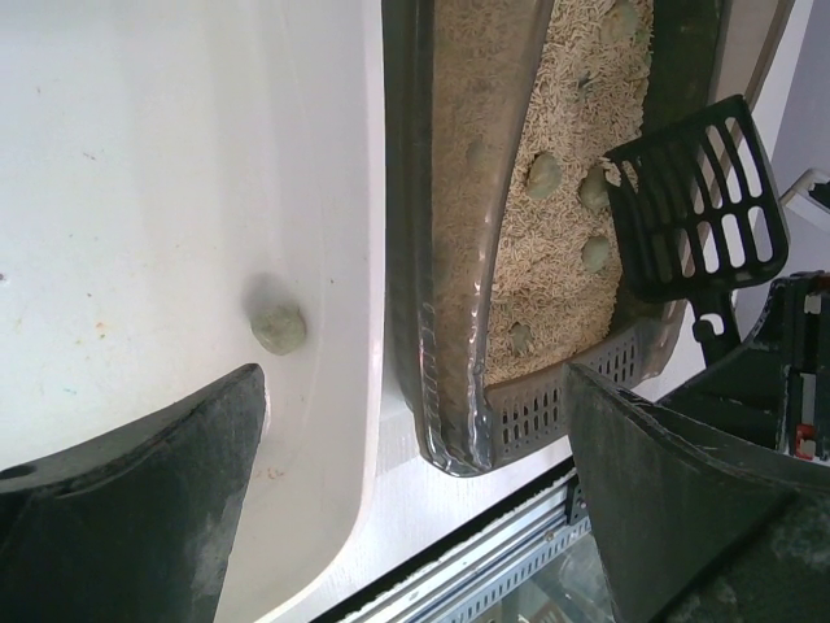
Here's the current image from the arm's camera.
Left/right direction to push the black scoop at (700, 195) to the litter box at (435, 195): left.
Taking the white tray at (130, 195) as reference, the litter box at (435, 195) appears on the right side in the photo.
